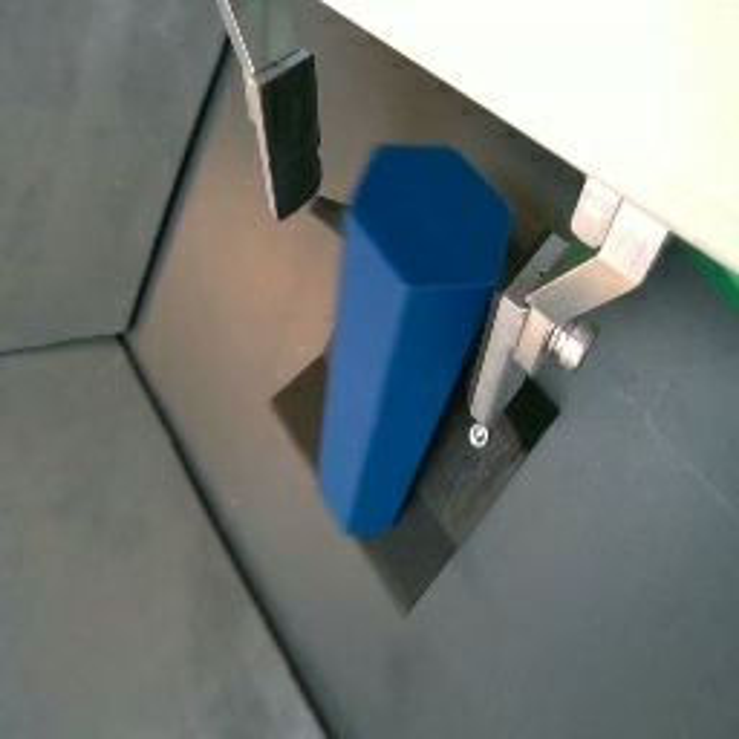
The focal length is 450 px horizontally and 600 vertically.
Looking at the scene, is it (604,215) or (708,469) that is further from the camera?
(708,469)

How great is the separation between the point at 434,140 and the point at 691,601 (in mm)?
206

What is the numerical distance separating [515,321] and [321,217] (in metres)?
0.112

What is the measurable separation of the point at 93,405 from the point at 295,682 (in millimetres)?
245

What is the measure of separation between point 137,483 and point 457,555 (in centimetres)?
26.0

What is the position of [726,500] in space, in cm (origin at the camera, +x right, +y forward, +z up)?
(15.3, 18.7, -4.1)

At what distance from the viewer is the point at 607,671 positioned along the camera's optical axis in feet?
0.708

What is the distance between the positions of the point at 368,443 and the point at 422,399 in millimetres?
28

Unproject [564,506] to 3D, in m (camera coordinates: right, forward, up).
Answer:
(0.100, 0.222, -0.051)

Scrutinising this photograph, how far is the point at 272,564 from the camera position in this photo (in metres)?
0.332

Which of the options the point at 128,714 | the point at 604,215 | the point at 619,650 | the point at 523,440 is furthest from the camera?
the point at 128,714

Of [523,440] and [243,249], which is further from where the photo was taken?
[243,249]

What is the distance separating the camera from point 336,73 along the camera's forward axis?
27.5 centimetres

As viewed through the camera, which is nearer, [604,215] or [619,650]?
[604,215]

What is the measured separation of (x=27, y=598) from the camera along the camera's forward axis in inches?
13.08

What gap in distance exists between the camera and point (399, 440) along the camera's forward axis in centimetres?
17.5

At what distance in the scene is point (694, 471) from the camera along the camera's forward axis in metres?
0.193

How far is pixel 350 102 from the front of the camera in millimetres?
271

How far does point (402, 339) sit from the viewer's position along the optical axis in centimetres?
13.1

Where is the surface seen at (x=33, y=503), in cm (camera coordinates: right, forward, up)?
(-26.3, 35.7, -8.1)

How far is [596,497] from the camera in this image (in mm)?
214

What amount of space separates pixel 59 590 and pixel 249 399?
0.589ft

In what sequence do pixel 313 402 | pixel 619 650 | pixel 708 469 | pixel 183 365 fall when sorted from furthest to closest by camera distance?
pixel 183 365 > pixel 313 402 > pixel 619 650 > pixel 708 469
